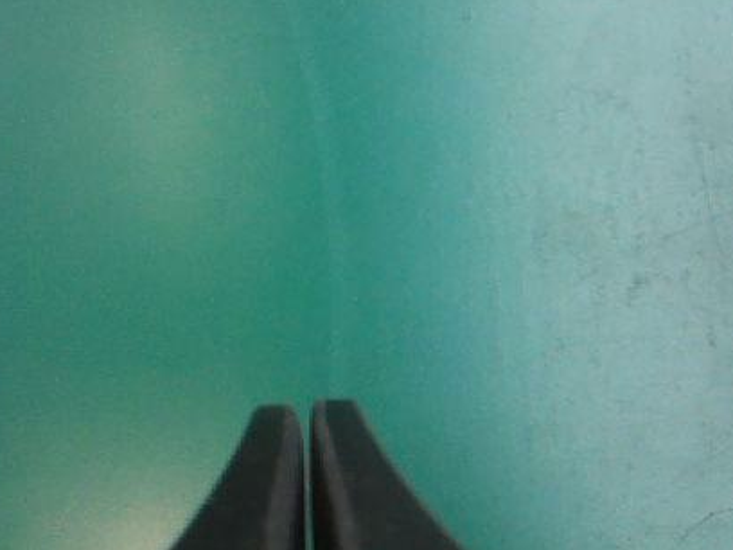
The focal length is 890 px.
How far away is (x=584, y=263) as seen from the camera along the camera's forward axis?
0.357m

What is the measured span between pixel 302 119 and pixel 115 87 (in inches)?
3.50

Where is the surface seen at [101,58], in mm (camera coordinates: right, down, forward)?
(-122, -100, 397)

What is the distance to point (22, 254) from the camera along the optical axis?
1.248 ft

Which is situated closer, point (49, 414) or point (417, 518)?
point (417, 518)

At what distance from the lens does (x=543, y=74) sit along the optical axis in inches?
14.72

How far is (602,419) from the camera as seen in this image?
345 millimetres

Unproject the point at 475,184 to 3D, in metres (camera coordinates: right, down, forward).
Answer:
(0.044, -0.037, 0.367)

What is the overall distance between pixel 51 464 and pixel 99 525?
33mm

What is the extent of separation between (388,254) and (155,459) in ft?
0.410

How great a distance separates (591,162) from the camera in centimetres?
36.4

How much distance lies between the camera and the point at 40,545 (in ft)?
1.155

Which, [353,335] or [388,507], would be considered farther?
[353,335]

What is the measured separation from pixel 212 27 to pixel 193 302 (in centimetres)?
12.7

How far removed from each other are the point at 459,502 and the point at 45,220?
211mm

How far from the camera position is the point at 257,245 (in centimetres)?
37.0

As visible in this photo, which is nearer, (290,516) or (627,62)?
(290,516)

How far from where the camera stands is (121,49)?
15.63 inches

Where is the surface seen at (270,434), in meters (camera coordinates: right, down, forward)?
(-0.012, 0.019, 0.106)

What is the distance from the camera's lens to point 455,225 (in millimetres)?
364

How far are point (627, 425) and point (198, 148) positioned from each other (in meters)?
0.206
